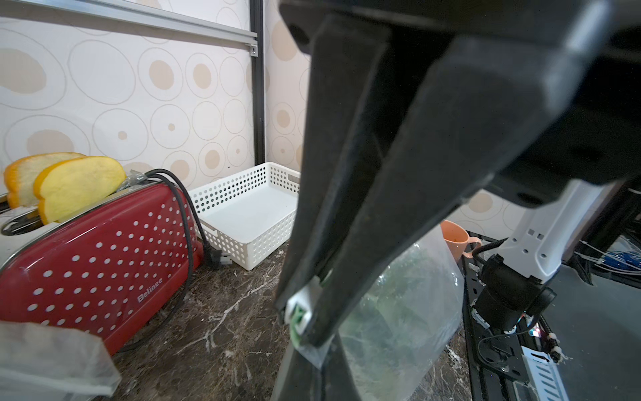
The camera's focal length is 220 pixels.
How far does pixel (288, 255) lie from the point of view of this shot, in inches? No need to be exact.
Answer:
3 inches from the camera.
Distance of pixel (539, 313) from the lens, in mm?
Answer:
It's 343 millimeters away.
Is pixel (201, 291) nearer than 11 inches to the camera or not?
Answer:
no
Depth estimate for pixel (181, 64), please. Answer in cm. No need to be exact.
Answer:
I'd say 56 centimeters.
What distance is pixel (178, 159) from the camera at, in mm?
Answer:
Looks like 621 millimeters.
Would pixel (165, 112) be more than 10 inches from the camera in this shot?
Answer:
yes
